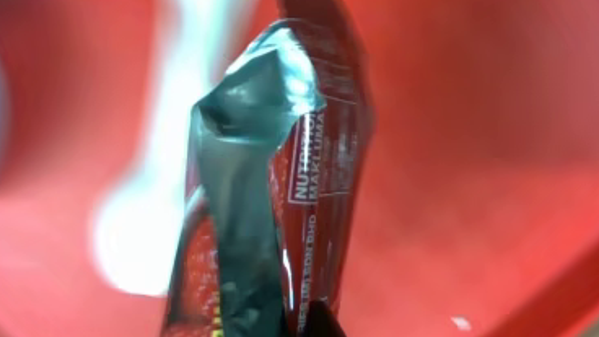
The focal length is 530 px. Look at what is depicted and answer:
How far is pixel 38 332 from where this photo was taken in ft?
0.749

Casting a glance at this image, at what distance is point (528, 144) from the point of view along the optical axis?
19.8 centimetres

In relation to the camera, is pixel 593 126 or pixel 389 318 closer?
pixel 593 126

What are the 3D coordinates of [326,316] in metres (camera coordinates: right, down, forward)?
(0.004, 0.023, 0.085)

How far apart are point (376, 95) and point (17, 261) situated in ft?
0.533

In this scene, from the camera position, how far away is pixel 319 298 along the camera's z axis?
0.083 meters

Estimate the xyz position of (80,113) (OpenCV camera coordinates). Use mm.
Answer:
(-86, -22, 206)

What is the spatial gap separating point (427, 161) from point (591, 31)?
0.076m

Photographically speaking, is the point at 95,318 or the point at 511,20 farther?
the point at 95,318

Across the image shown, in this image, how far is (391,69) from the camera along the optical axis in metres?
0.195

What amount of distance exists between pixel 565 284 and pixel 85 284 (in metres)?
0.193

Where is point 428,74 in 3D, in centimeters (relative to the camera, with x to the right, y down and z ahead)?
(4.8, -3.5, 19.5)

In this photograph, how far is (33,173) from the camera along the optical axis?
0.698 feet

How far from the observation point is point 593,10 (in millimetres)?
186

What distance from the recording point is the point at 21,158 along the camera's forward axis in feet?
0.694

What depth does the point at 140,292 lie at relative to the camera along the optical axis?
21.6 cm

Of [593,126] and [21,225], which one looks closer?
[593,126]

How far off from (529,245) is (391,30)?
99mm

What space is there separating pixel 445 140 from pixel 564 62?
51 mm

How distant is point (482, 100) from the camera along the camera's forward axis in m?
0.196
